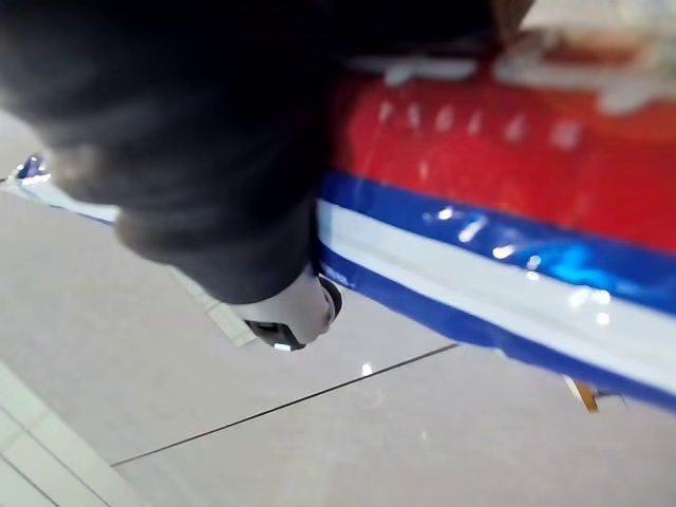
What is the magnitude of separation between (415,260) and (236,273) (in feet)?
0.133

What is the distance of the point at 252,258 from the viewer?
71mm

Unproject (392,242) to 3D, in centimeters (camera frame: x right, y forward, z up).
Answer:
(1.4, 6.8, 0.5)

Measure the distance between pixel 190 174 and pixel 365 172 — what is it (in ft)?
0.110

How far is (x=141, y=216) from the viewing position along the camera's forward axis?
0.063m

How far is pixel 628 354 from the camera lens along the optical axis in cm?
4.9

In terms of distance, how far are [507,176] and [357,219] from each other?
32 millimetres

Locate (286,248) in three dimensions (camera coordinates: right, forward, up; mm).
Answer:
(-10, 74, 4)

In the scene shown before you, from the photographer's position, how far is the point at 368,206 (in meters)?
0.069

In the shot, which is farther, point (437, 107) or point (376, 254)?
point (376, 254)

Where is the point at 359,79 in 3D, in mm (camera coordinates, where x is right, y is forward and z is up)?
(6, 63, 36)

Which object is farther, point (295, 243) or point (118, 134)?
point (295, 243)

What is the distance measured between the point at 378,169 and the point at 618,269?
0.133 feet

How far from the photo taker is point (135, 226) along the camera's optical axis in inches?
2.61

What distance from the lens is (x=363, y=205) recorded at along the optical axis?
0.069 metres

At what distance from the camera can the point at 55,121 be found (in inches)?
1.88

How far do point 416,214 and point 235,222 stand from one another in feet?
0.119

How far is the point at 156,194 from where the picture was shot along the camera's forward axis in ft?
0.187

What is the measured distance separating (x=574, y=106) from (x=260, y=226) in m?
0.054

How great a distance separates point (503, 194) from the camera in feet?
0.150
